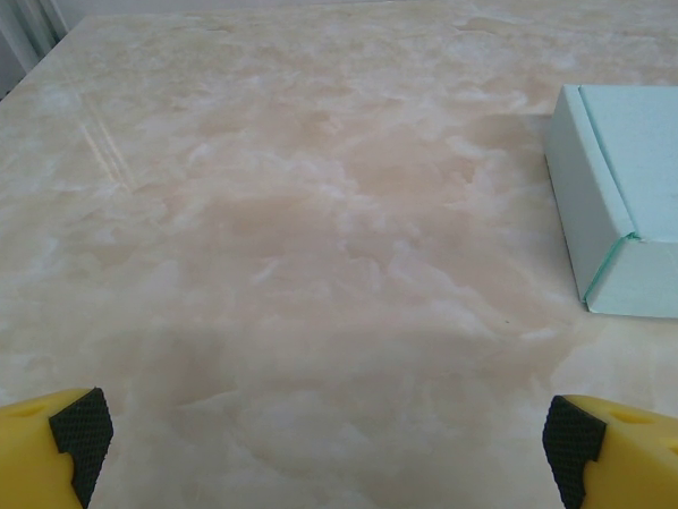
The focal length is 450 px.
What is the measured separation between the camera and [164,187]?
0.813 feet

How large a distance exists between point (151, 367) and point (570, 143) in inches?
8.17

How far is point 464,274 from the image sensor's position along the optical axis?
0.20 metres

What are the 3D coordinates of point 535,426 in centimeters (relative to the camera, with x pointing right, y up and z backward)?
(6.8, -6.0, -15.6)

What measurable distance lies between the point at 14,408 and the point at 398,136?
23.3cm

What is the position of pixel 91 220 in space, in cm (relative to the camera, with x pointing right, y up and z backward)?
(-13.3, 1.8, -23.3)

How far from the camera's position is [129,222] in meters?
0.23

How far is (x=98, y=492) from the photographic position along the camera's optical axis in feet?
0.48

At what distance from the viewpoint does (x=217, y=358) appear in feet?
0.58

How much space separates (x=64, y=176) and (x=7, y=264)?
68 millimetres

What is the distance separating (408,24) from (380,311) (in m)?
0.28

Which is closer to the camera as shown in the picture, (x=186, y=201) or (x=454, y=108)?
(x=186, y=201)

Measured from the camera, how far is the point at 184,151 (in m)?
0.27

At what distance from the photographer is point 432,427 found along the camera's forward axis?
0.16 meters

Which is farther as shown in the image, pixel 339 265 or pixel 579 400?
pixel 339 265

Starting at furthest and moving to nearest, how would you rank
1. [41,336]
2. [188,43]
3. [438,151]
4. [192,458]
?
[188,43] → [438,151] → [41,336] → [192,458]

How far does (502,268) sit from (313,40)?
0.832 feet

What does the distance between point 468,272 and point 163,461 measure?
0.14 metres

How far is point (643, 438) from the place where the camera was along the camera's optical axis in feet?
0.24

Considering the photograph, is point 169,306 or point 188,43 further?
point 188,43

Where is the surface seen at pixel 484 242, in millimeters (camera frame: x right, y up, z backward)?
(68, 6, -211)

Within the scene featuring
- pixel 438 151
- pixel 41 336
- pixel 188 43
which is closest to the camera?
pixel 41 336

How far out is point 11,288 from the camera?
206mm
